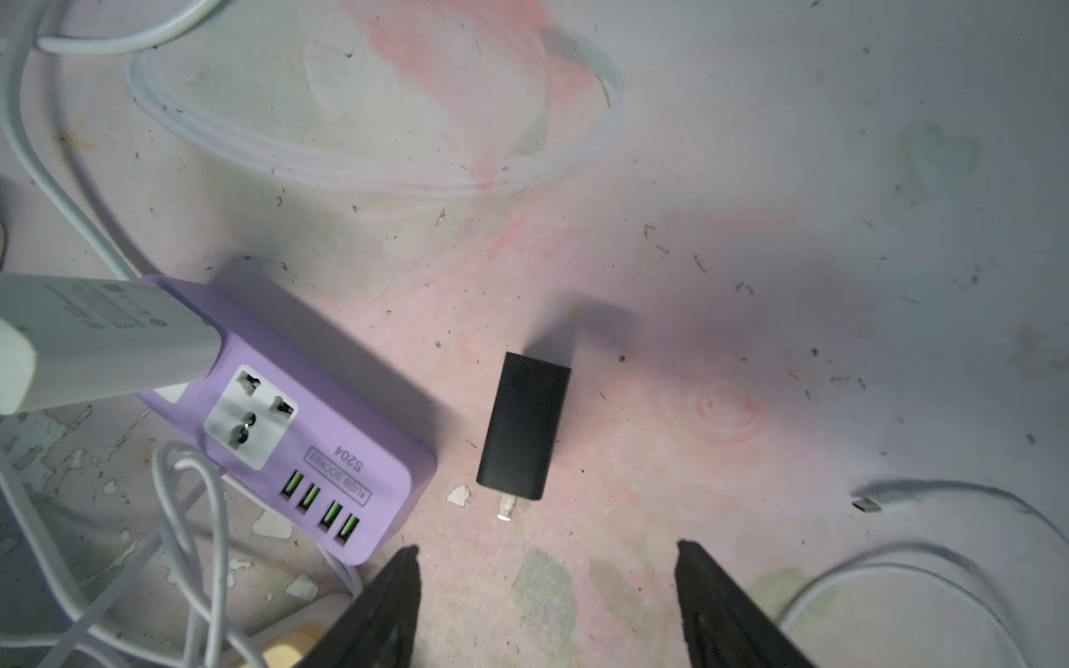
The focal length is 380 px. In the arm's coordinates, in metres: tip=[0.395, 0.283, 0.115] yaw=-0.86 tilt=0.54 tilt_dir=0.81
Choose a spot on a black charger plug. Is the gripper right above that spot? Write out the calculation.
Black charger plug: at (523, 428)
Where the gripper would land: (552, 468)
Offset right in the image ≈ -0.011 m
Offset up in the image ≈ 0.024 m
Image right, in the arm's axes = (cos(yaw), sin(yaw)) = (cos(-0.86), sin(-0.86)) = (0.652, -0.758)
Image up, in the arm's axes = (-sin(yaw), cos(yaw)) = (0.758, 0.652)
Move = offset right × image right + offset up × image up = -0.011 × (0.652, -0.758) + 0.024 × (0.758, 0.652) = (0.011, 0.024) m
Target = tip + move = (0.395, 0.283) + (0.011, 0.024) = (0.406, 0.307) m
Length of the move = √(0.011² + 0.024²) = 0.026 m
Lined up (within 0.02 m)? 0.026 ≥ 0.02, so no
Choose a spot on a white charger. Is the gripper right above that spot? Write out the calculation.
White charger: at (97, 342)
Where the gripper would land: (552, 468)
Offset right in the image ≈ -0.152 m
Offset up in the image ≈ 0.053 m
Image right, in the arm's axes = (cos(yaw), sin(yaw)) = (cos(-0.86), sin(-0.86)) = (0.652, -0.758)
Image up, in the arm's axes = (-sin(yaw), cos(yaw)) = (0.758, 0.652)
Move = offset right × image right + offset up × image up = -0.152 × (0.652, -0.758) + 0.053 × (0.758, 0.652) = (-0.059, 0.150) m
Target = tip + move = (0.395, 0.283) + (-0.059, 0.150) = (0.336, 0.433) m
Length of the move = √((-0.059)² + 0.150²) = 0.161 m
Lined up (within 0.02 m)? 0.161 ≥ 0.02, so no
